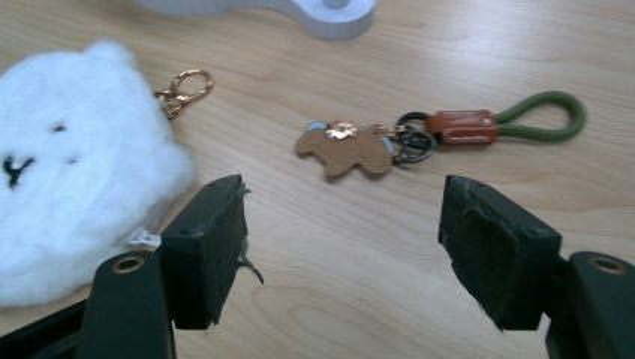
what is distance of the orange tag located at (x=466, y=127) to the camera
7.6 inches.
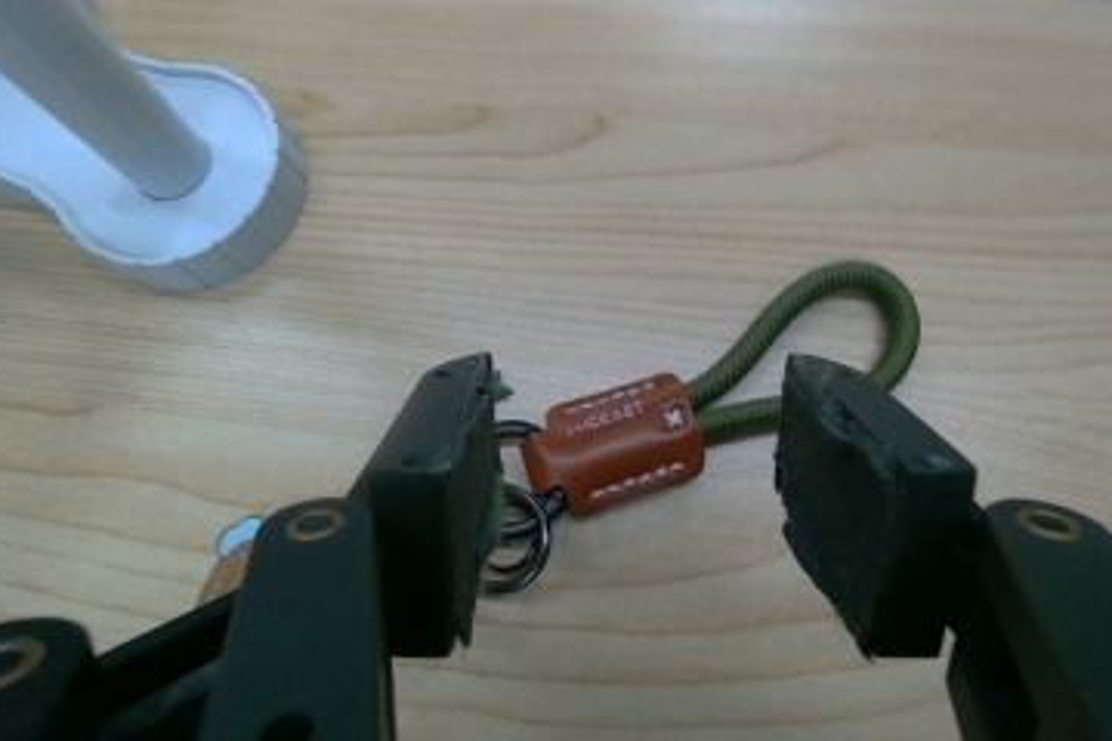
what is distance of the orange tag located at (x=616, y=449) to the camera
5.9 inches.
